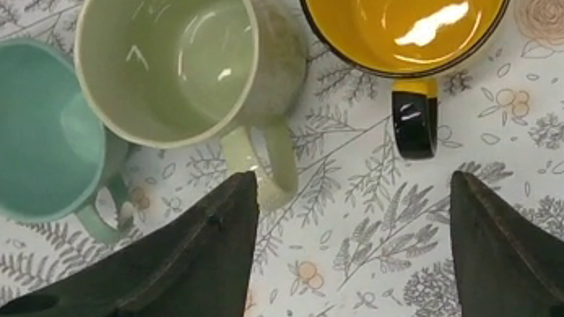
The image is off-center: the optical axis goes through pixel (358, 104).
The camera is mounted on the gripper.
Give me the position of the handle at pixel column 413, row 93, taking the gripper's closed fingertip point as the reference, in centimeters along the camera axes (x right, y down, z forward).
(2.4, -2.4, 11.3)

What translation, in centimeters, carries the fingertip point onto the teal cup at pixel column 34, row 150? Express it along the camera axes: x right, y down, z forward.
(-18.1, 0.7, 20.9)

